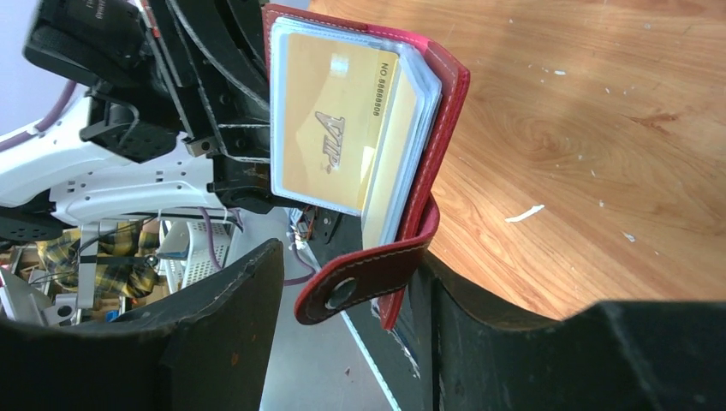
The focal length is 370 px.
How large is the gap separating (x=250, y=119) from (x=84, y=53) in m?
0.13

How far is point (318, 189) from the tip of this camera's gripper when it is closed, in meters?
0.07

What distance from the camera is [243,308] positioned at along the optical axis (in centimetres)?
9.8

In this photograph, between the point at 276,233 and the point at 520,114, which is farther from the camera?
the point at 276,233

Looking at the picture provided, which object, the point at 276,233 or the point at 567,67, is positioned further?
the point at 276,233

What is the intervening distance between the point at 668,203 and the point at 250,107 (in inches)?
9.92

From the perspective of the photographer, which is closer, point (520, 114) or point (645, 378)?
point (645, 378)

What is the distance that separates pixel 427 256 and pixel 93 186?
0.48m

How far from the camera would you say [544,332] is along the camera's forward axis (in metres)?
0.04

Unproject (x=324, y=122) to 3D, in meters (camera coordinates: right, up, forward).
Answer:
(-0.018, 0.041, 0.186)

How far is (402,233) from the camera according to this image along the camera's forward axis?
0.13 m

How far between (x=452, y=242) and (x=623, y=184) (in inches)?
5.70

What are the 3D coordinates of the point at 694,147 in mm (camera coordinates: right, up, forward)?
(185, 31, 200)

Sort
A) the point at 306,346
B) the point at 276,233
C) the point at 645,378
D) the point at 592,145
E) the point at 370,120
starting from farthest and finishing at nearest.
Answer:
the point at 276,233, the point at 306,346, the point at 592,145, the point at 370,120, the point at 645,378

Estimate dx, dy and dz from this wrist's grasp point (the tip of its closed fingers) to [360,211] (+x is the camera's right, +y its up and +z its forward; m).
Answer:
(0.007, 0.013, 0.055)

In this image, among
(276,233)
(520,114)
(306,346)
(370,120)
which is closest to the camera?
(370,120)

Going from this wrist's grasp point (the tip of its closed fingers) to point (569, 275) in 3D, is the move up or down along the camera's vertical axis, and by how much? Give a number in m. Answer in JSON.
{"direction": "down", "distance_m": 0.031}

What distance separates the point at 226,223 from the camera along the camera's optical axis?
95.3cm

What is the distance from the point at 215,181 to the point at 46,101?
38.9 cm

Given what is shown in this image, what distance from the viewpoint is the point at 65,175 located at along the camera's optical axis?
378mm

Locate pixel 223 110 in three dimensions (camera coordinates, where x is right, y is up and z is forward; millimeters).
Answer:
(-86, 59, 231)

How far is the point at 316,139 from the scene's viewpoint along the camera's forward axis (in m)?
0.19

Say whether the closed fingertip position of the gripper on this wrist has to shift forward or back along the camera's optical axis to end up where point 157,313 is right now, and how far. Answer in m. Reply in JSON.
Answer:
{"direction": "back", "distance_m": 0.075}

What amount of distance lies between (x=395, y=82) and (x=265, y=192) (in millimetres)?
355

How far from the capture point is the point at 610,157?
23.4cm

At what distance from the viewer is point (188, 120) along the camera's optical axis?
235 mm

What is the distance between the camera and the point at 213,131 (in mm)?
245
